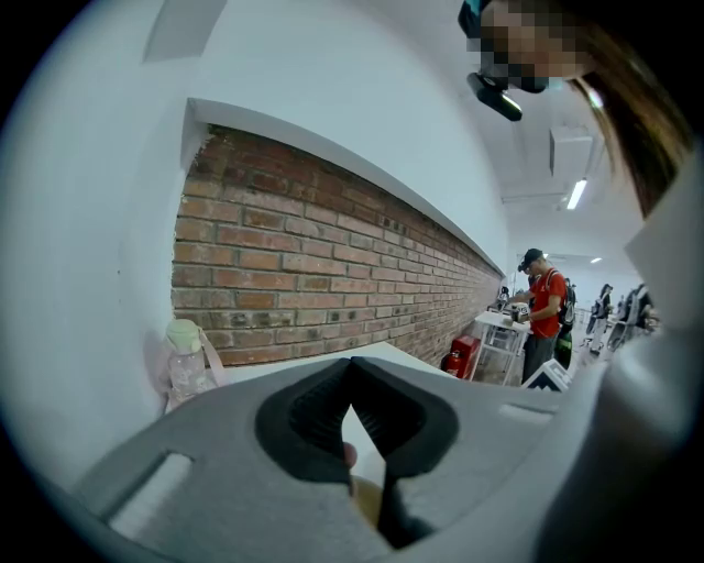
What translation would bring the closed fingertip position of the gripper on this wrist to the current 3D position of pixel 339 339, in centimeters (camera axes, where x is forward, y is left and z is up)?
(51.2, 5.4, -18.4)

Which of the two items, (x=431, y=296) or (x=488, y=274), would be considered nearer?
(x=431, y=296)

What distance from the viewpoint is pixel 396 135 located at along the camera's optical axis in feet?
1.561

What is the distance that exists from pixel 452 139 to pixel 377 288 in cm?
106.3

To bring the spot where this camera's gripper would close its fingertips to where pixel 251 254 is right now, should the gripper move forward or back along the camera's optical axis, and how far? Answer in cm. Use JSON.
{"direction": "forward", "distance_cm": 30.7}

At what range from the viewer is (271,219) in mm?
438

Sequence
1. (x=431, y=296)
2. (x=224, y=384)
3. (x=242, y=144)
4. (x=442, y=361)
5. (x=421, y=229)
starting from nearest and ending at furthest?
(x=224, y=384) < (x=242, y=144) < (x=421, y=229) < (x=431, y=296) < (x=442, y=361)

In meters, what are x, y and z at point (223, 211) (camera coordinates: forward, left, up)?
(0.359, 0.337, 0.177)

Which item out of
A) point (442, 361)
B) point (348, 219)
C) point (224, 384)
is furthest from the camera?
point (442, 361)

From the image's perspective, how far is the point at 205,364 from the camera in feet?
1.083

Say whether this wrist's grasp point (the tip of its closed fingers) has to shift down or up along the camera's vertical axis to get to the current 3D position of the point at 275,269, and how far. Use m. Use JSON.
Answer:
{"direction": "up", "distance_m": 0.078}

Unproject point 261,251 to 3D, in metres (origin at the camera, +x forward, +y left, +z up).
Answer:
(0.433, 0.254, 0.077)

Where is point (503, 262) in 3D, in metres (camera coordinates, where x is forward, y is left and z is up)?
(2.317, -2.680, 0.286)

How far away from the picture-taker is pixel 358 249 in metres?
0.632

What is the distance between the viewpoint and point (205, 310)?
1.162 ft

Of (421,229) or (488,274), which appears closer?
(421,229)

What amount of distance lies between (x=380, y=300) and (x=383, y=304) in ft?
0.098

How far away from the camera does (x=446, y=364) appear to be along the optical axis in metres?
1.344

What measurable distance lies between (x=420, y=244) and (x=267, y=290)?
80.5 cm

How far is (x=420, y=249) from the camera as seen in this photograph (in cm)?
89.1

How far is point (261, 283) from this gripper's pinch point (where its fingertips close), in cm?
42.6

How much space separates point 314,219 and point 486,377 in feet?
9.128

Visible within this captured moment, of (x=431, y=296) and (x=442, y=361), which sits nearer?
(x=431, y=296)

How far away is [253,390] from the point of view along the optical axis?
0.062 m

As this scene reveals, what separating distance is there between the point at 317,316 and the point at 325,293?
8.4 cm

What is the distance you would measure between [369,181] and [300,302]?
0.544 m

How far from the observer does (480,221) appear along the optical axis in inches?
45.29
